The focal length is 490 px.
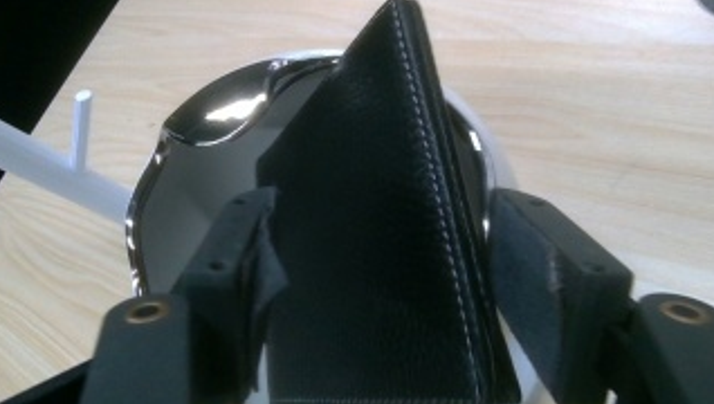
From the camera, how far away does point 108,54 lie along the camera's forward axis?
0.47 metres

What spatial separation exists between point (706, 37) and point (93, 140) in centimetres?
42.9

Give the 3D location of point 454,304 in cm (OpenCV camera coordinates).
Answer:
(1.7, 1.8, 8.6)

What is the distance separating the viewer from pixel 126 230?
0.560 feet

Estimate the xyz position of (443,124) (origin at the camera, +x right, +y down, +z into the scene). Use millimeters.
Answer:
(17, -15, 95)

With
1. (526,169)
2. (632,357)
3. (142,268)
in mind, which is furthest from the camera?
(526,169)

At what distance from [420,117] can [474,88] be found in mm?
176

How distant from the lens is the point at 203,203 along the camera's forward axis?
0.17 m

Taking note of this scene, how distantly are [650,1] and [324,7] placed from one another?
0.20m

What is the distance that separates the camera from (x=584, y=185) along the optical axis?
0.701 feet

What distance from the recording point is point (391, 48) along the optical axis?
0.355 ft

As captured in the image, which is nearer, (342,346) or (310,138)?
(342,346)

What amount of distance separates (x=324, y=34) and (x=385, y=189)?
0.26 m

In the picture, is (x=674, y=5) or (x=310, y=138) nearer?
(x=310, y=138)

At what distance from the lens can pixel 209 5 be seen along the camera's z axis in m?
0.42

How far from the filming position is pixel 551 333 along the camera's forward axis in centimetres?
7.9

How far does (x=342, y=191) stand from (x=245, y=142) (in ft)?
0.17

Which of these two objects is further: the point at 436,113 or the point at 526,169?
the point at 526,169

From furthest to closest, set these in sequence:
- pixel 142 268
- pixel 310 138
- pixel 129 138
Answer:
pixel 129 138
pixel 142 268
pixel 310 138

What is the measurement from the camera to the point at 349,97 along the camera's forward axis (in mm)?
122

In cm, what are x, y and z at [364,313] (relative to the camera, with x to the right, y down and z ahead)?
(0.2, 2.3, 10.3)

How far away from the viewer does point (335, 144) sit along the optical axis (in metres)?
0.12

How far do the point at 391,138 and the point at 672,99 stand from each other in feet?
0.56
